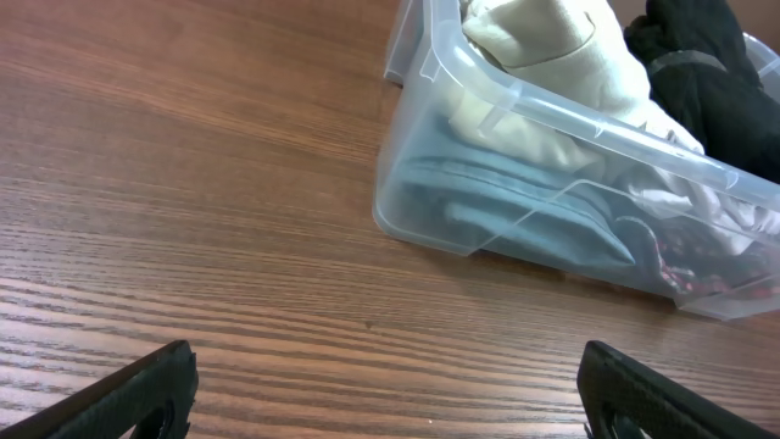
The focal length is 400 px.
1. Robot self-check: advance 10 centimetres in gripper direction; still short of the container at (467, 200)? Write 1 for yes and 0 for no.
1
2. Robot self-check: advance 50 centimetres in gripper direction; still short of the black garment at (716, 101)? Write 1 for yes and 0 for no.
0
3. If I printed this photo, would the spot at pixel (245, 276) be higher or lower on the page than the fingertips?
Higher
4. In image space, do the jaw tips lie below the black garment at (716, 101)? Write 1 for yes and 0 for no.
1
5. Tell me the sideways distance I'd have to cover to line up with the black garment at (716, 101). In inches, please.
8.3 inches right
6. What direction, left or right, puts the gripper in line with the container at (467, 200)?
Right
